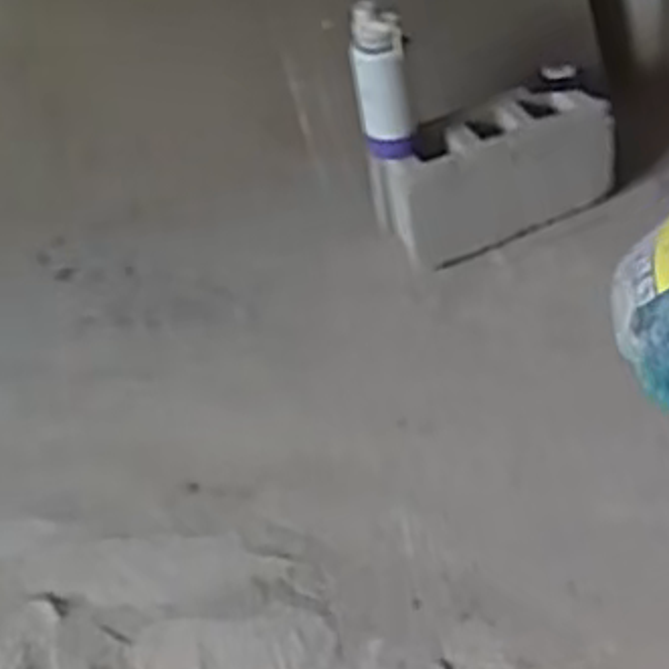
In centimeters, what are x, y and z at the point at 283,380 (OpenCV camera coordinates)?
(-8.1, 7.4, 194.7)

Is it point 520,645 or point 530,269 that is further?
point 530,269

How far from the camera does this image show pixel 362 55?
1727 mm

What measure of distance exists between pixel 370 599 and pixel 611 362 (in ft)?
1.760

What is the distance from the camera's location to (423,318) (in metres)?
1.965

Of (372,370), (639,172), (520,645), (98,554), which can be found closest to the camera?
(520,645)

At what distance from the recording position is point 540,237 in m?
1.982

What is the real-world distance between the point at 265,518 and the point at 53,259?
2.125 ft

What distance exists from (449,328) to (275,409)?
308 mm

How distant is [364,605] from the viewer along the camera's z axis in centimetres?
159.8

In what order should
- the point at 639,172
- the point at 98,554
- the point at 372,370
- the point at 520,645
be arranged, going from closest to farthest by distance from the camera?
the point at 520,645 → the point at 98,554 → the point at 372,370 → the point at 639,172

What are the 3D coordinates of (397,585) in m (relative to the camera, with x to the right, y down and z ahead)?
(0.083, 0.329, 1.609)

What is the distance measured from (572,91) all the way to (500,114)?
4.80 inches

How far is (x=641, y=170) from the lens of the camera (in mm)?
2101

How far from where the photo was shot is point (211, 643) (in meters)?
1.588

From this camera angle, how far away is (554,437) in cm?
179.0

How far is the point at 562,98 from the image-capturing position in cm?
189.5

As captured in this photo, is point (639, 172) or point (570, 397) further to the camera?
point (639, 172)

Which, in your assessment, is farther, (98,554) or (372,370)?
(372,370)

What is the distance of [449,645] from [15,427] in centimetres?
80.1

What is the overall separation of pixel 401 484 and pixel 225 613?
315 mm

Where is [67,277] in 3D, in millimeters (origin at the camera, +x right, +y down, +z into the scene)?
(-436, -94, 1988)

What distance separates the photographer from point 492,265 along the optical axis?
1.968m
